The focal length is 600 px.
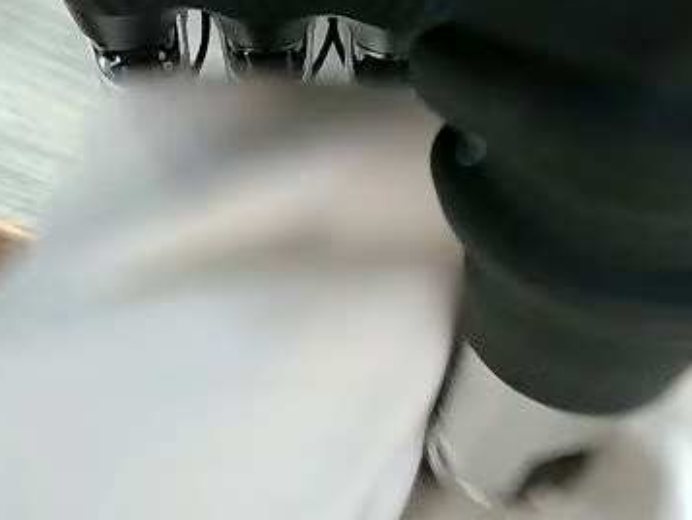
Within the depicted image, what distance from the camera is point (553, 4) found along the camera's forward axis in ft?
0.165

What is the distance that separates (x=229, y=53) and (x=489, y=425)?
76 mm

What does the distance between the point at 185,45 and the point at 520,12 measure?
0.062m

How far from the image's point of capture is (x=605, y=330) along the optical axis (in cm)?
7.8

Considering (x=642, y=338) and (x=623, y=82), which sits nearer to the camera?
(x=623, y=82)

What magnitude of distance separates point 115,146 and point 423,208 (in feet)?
0.180

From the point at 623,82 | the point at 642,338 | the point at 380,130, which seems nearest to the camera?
the point at 623,82

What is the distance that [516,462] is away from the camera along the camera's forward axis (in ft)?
0.374

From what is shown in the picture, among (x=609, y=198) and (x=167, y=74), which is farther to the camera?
(x=167, y=74)

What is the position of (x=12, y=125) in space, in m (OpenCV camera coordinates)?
(-0.382, -0.153, 0.701)

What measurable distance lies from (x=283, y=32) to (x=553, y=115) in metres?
0.037

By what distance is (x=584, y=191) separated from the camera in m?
0.059

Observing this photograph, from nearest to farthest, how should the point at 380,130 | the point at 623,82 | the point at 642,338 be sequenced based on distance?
the point at 623,82, the point at 642,338, the point at 380,130

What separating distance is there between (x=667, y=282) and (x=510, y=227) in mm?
18

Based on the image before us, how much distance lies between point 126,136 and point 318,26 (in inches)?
1.65

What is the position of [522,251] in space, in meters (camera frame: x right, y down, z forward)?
(0.021, -0.001, 0.074)

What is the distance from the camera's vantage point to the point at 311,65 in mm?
101

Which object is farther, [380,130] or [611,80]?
[380,130]

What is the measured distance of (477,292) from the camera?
0.298 feet

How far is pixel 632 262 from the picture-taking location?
7.0cm

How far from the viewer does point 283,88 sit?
0.103 metres

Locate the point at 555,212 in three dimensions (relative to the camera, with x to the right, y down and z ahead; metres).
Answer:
(0.023, -0.005, 0.070)

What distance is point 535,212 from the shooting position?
7.1cm
